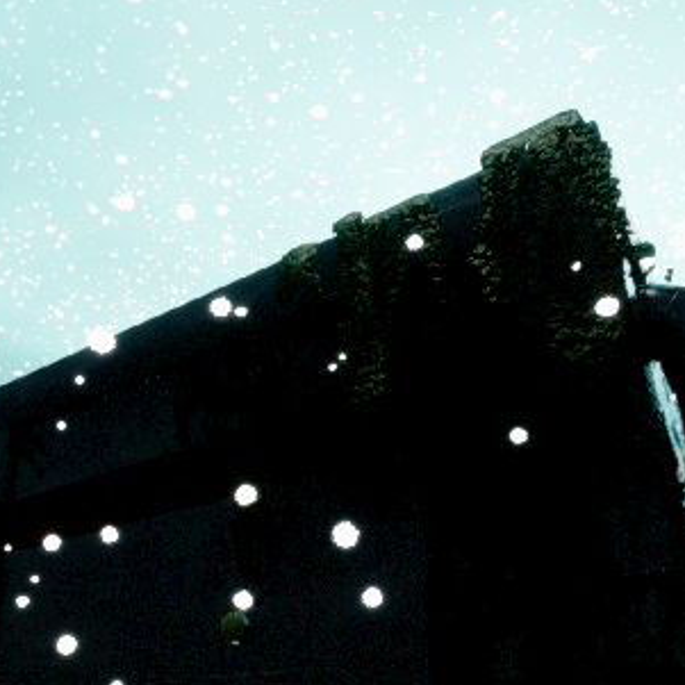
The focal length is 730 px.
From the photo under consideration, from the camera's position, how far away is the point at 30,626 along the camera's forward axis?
1146cm

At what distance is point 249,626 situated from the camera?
9174mm

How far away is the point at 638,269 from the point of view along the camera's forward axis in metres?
10.5

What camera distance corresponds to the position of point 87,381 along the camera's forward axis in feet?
42.1

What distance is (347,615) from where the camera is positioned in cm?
861

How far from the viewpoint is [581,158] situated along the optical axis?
9.31 m

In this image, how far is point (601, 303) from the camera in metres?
3.59

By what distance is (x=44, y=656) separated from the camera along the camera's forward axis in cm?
1102

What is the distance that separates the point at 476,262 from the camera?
9489 millimetres
